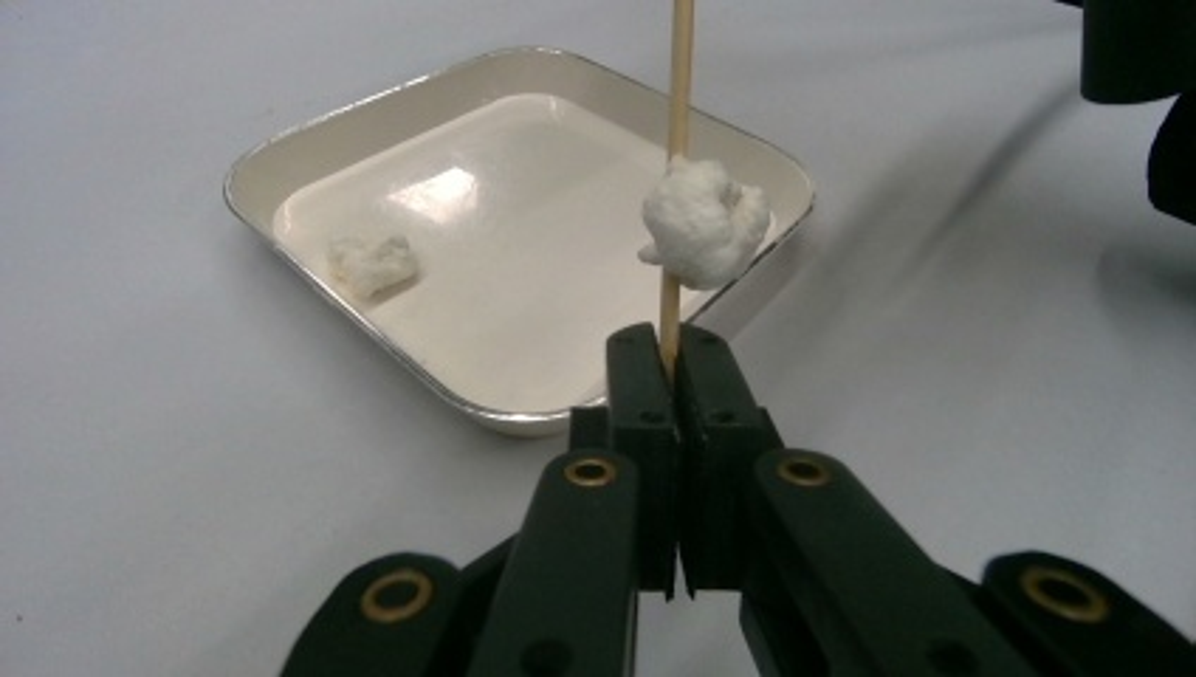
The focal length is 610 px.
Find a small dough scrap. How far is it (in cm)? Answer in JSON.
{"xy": [370, 263], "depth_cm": 17.4}
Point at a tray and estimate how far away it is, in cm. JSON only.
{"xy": [495, 162], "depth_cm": 23.1}
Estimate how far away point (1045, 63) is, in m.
0.329
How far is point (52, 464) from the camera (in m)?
0.142
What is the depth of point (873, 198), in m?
0.236
